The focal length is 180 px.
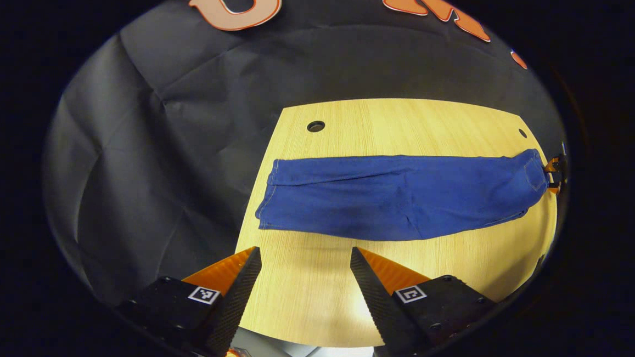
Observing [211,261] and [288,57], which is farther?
[211,261]

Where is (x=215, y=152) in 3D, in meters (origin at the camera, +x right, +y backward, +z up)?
(-0.407, -0.611, 0.122)

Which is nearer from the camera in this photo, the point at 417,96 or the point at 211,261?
the point at 417,96

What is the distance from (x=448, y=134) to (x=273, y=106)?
0.539m

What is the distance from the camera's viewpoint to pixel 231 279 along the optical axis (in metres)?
0.083

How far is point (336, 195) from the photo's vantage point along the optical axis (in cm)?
30.3

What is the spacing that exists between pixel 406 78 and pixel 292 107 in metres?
0.392

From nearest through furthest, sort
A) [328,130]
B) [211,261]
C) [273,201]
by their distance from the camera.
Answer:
[273,201], [328,130], [211,261]

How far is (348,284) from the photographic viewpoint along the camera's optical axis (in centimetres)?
20.9

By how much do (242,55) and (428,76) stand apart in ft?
1.870

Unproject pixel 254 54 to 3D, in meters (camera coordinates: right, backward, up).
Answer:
(-0.169, -0.358, 0.408)

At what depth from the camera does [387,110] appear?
42.8 centimetres

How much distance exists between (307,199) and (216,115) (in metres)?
0.503

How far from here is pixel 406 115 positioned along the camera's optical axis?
0.401 meters

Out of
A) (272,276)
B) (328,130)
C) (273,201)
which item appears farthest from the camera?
(328,130)

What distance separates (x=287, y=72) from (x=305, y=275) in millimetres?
567

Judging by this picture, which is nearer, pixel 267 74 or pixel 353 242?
pixel 353 242

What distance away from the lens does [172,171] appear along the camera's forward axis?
470mm

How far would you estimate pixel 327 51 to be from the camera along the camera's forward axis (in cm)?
36.2

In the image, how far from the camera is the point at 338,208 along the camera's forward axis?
28.7cm

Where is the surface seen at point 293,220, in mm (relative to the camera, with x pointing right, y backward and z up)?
(-40, -289, -82)

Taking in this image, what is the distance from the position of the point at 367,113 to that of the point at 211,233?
0.792 m

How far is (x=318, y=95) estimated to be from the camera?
0.510 meters
